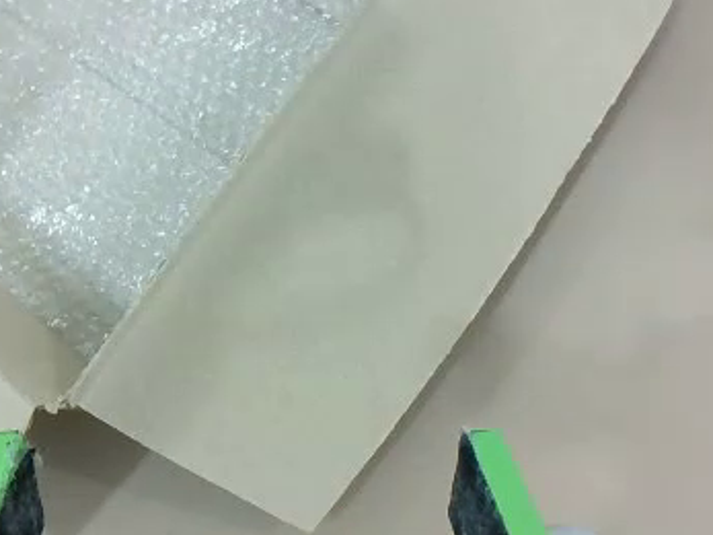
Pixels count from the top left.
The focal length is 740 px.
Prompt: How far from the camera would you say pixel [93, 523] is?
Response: 13.8 inches.

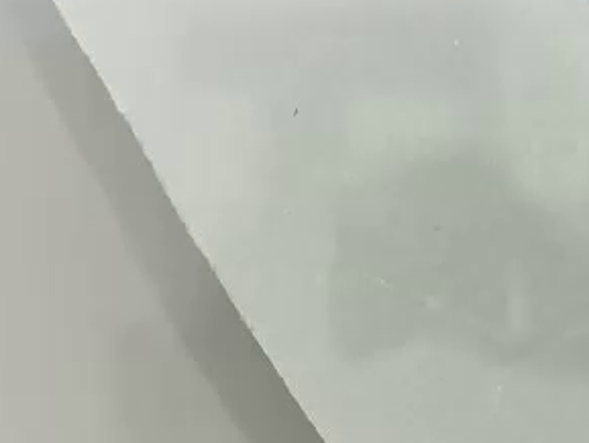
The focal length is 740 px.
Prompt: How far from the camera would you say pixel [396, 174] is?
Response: 7.0 inches.

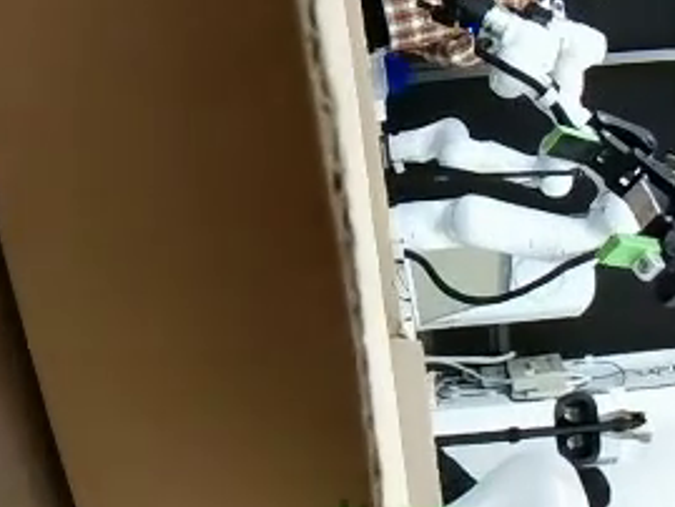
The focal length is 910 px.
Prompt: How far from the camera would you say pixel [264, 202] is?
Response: 7.4 inches.

